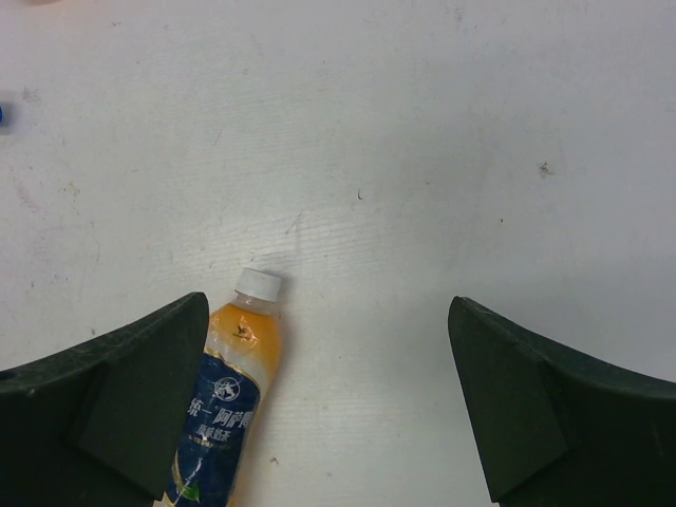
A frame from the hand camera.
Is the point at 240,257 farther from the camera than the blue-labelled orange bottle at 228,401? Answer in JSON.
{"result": true}

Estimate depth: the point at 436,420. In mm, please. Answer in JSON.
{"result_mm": 319}

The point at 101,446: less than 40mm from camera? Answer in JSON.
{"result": false}

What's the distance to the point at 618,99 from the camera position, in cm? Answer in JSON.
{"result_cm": 31.3}

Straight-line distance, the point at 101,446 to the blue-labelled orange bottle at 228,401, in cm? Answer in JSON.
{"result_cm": 21.4}

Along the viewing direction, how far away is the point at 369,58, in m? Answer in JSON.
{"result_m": 0.337}

